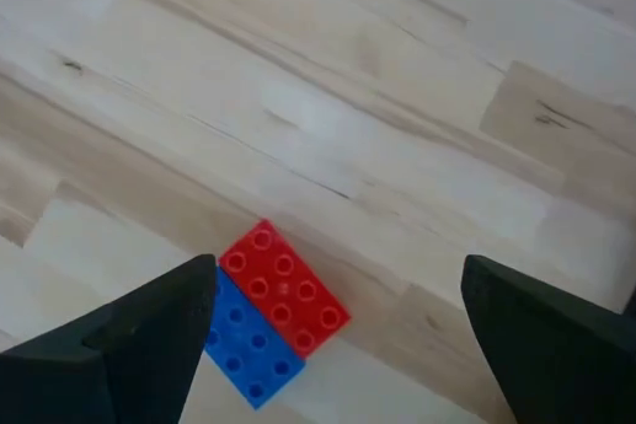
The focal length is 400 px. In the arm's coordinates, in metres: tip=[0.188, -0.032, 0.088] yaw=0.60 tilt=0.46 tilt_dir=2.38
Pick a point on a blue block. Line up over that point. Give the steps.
Blue block: pixel (258, 363)
Going straight down, the gripper lands at: (344, 259)
Error right in the picture ≈ -0.041 m
Error up in the picture ≈ -0.049 m
Picture right, in the arm's axes = (cos(yaw), sin(yaw)) = (cos(0.60), sin(0.60)) = (0.825, 0.565)
Picture up, in the arm's axes = (-sin(yaw), cos(yaw)) = (-0.565, 0.825)
Move = error right · picture right + error up · picture up = -0.041 · (0.825, 0.565) + (-0.049) · (-0.565, 0.825) = (-0.006, -0.064) m
Goal = tip + move = (0.188, -0.032) + (-0.006, -0.064) = (0.182, -0.096) m
Length of the move = √((-0.006)² + (-0.064)²) = 0.064 m
Lined up to begin with (within 0.02 m)? 0.064 ≥ 0.02, so no
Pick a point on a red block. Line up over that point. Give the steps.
Red block: pixel (262, 263)
Going straight down, the gripper lands at: (344, 259)
Error right in the picture ≈ -0.039 m
Error up in the picture ≈ -0.002 m
Picture right, in the arm's axes = (cos(yaw), sin(yaw)) = (cos(0.60), sin(0.60)) = (0.825, 0.565)
Picture up, in the arm's axes = (-sin(yaw), cos(yaw)) = (-0.565, 0.825)
Move = error right · picture right + error up · picture up = -0.039 · (0.825, 0.565) + (-0.002) · (-0.565, 0.825) = (-0.031, -0.024) m
Goal = tip + move = (0.188, -0.032) + (-0.031, -0.024) = (0.157, -0.056) m
Length of the move = √((-0.031)² + (-0.024)²) = 0.039 m
Lined up to begin with (within 0.02 m)? 0.039 ≥ 0.02, so no
